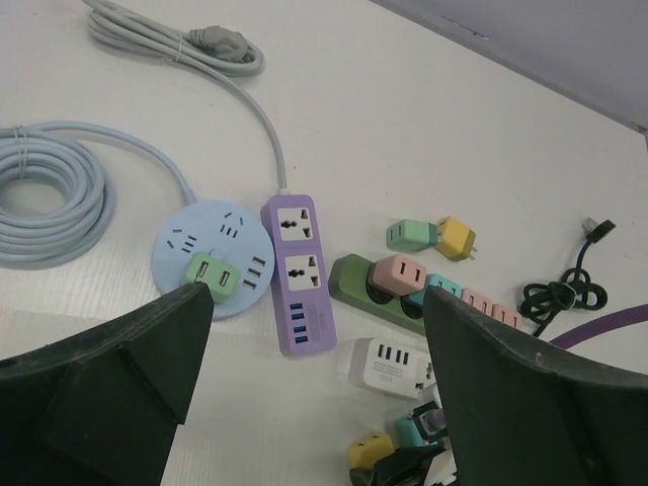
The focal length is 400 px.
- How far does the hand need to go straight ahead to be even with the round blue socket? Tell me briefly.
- About 0.161 metres, forward only.
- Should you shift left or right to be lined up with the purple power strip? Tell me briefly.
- I'd say left.
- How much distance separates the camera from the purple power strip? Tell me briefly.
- Around 0.387 metres.
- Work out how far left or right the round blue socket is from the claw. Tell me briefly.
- Something like 0.087 metres to the left.
